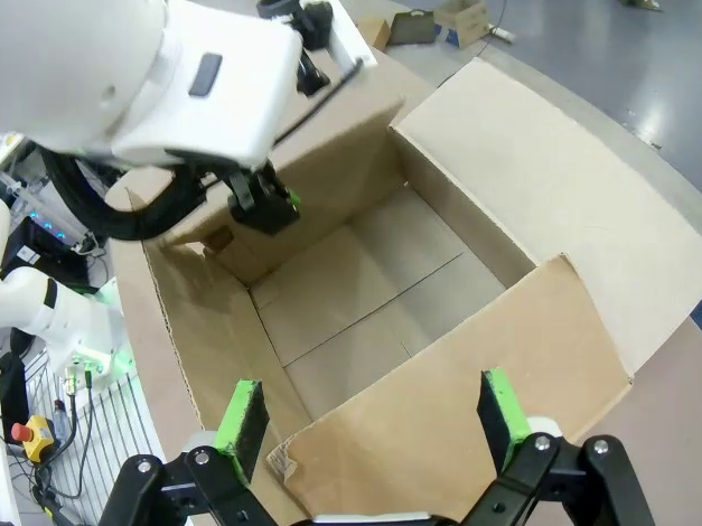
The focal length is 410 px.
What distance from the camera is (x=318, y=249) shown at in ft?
1.637

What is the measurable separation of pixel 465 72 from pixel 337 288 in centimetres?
28.5

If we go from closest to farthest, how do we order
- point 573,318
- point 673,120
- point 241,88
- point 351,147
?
point 241,88 → point 573,318 → point 351,147 → point 673,120

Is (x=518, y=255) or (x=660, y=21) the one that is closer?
(x=518, y=255)

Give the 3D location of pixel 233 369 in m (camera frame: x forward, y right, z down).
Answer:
(0.297, -0.091, 0.082)

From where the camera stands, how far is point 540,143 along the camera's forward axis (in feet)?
1.102

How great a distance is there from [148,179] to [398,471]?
0.679 m

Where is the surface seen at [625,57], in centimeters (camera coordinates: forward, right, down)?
(157.7, 142.7, -108.4)

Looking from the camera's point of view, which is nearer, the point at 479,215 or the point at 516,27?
the point at 479,215

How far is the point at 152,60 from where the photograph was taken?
0.125 meters

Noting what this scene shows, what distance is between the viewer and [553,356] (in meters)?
0.240

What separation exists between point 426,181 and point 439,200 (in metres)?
0.026

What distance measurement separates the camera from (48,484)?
594mm

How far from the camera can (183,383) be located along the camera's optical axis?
47.2 cm

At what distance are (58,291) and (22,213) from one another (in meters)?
1.702

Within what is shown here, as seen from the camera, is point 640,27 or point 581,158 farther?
point 640,27

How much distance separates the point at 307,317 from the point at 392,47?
6.753 feet

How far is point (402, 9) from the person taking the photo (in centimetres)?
232.3

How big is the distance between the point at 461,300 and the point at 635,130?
160.9cm

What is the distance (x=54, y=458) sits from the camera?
619 millimetres

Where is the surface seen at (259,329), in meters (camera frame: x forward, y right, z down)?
(0.442, -0.103, 0.074)

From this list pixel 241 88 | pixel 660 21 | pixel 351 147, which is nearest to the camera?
pixel 241 88

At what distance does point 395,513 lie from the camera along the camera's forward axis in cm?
23.5
